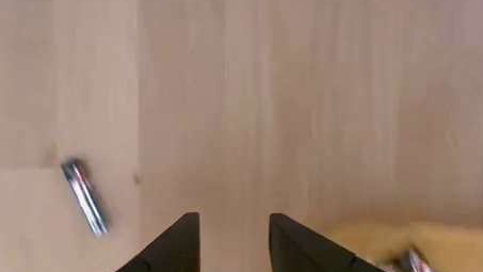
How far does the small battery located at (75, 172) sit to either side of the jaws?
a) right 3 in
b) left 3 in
b

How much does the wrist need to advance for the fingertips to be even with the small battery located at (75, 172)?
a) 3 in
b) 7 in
a

